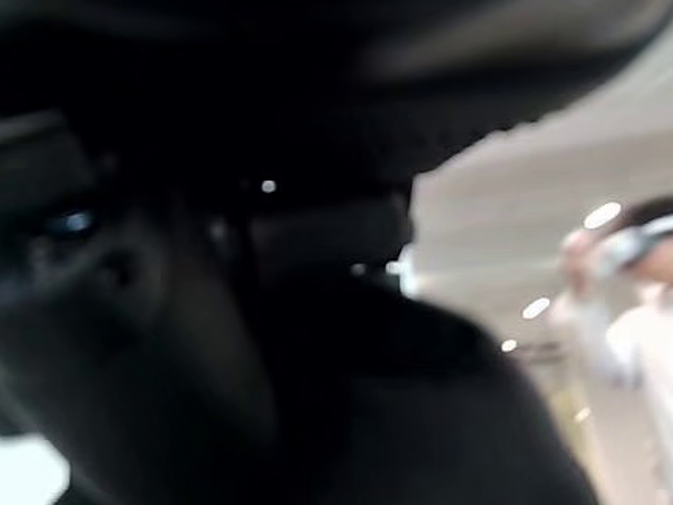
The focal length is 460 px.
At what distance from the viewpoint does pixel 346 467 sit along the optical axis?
0.070m

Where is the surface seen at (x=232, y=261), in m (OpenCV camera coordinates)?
(-0.020, 0.002, 0.086)

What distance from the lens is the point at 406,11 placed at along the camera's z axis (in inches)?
2.17

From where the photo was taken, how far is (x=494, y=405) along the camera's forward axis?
0.250 feet

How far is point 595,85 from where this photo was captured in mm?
70

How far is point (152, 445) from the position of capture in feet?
0.206

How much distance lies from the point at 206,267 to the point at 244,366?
1.6 centimetres

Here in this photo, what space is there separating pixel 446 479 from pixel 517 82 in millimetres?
57

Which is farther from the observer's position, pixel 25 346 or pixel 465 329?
pixel 465 329

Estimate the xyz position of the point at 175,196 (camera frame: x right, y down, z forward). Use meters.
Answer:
(-0.022, -0.008, 0.063)

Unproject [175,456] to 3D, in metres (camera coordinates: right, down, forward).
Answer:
(-0.023, 0.029, 0.064)

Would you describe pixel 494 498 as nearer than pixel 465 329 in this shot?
Yes

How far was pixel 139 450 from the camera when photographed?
0.205 feet

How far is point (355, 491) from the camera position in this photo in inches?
2.65

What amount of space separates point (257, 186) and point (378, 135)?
0.84 inches

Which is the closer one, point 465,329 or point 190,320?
point 190,320

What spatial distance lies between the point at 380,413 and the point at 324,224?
39 millimetres

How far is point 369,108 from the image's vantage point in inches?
2.58

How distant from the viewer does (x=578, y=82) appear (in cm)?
6.9

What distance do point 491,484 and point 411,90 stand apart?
2.23 inches

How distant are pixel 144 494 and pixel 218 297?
0.101 ft
